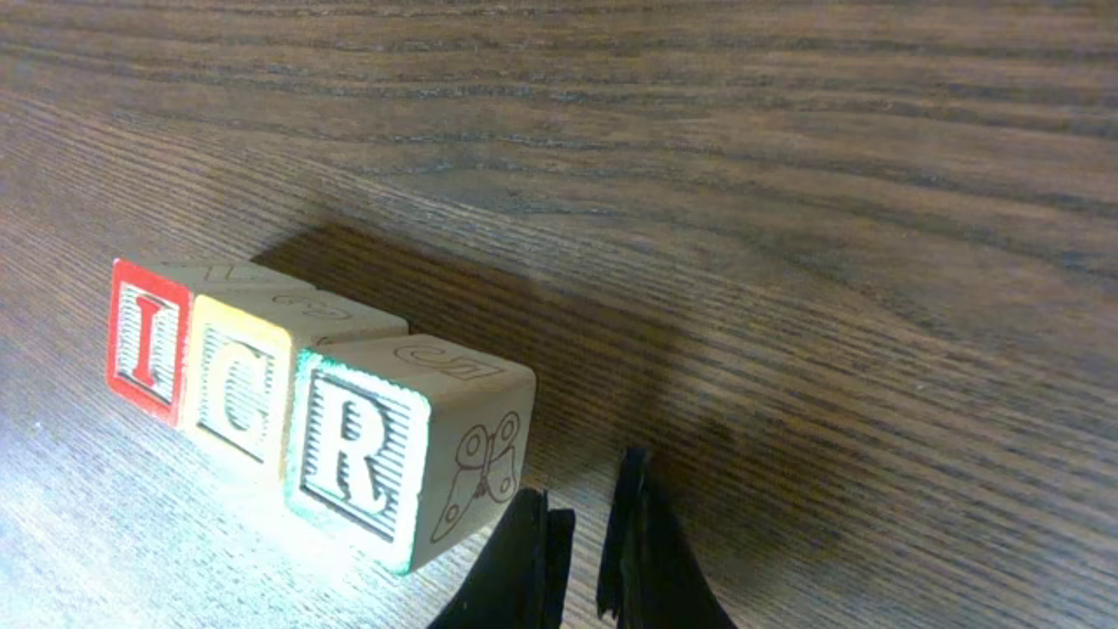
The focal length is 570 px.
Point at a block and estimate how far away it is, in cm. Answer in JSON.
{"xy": [413, 404], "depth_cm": 8.4}
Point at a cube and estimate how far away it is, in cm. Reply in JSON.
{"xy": [254, 329], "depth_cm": 10.2}
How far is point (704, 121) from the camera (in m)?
0.091
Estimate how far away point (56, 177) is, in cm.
19.6
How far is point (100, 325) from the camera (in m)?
0.188
